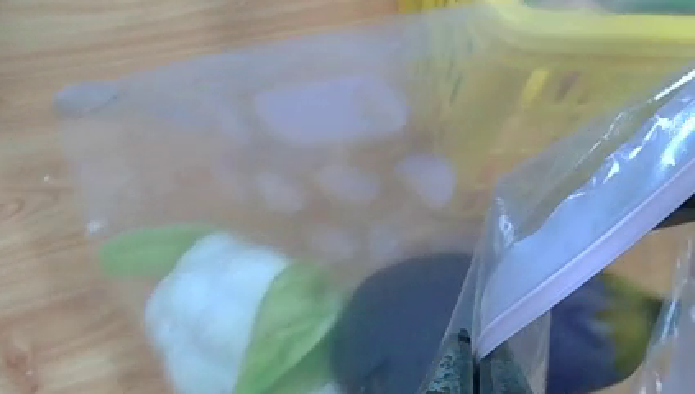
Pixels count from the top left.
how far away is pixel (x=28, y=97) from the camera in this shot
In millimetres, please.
Roughly 495 mm.

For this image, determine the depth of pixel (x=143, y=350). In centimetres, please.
Roughly 42.9 cm.

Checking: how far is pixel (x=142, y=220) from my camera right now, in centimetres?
Roughly 46.3 cm.

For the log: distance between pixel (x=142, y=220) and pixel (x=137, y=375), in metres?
Roughly 0.095 m.

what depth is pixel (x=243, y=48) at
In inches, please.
Roughly 20.8 in.

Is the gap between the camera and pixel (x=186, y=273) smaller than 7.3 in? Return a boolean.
False

